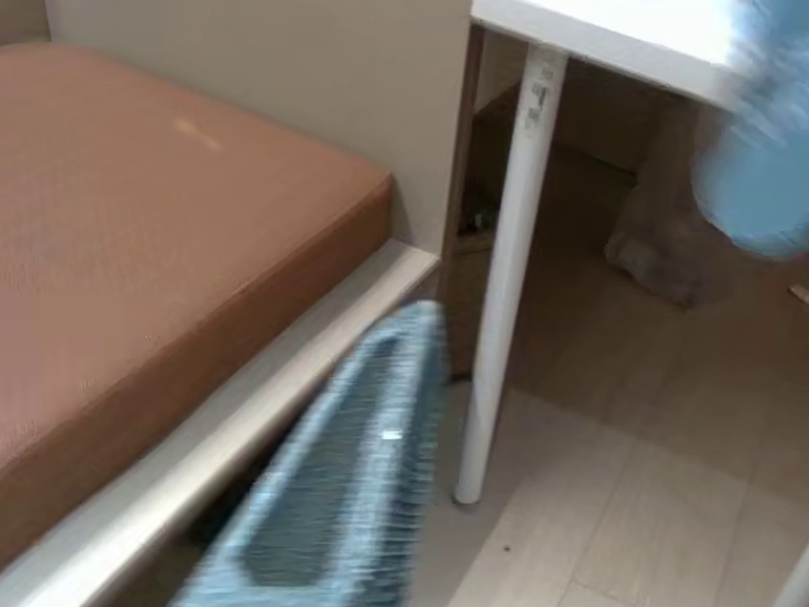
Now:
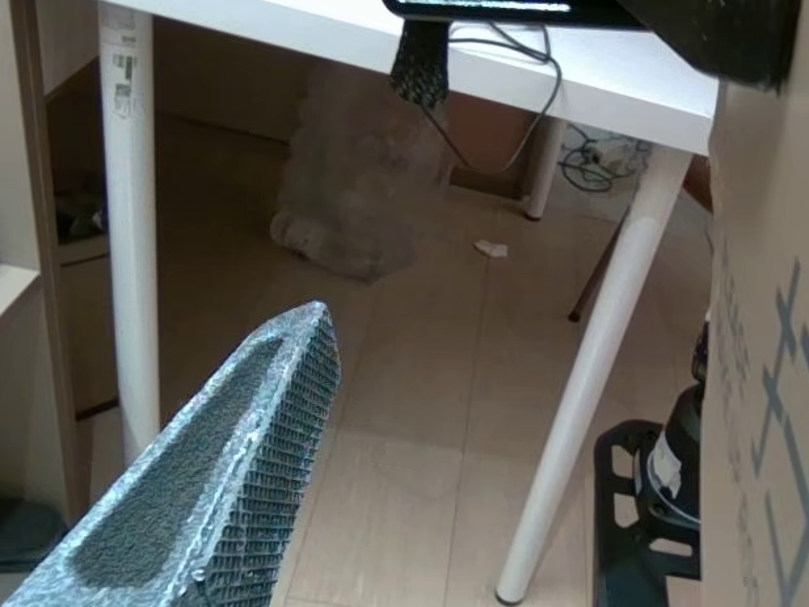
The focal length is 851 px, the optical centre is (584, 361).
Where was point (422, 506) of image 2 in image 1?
[703, 527]
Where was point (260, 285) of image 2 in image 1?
[588, 297]
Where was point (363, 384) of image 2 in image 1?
[666, 402]
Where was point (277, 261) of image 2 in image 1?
[606, 277]
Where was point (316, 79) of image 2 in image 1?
[668, 119]
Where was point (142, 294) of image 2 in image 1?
[509, 287]
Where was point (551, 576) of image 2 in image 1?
out of view
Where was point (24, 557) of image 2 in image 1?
hidden
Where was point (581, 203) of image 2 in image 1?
out of view
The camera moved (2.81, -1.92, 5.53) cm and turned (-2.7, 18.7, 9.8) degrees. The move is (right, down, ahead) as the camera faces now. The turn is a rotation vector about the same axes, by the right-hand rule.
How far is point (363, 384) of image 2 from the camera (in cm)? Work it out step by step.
Same point in image 1: (666, 402)
Lens distortion: small
With the camera's turn undone = (666, 402) rotated by (2.7, -18.7, -9.8) degrees = (388, 372)
Disparity in x = 388 - 363 = 25 px
Pixels from centre = 388 - 584 = -196 px
Depth = (focal length × move right - pixels from centre × move ahead) / disparity = (851 × 2.81 - (-196) × 5.53) / 25 = (2391.31 - (-1083.88)) / 25 = 3475.19 / 25 = 139.0 cm
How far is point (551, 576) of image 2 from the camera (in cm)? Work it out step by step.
Same point in image 1: out of view, so can't triangulate
Depth ≈ 122.3 cm
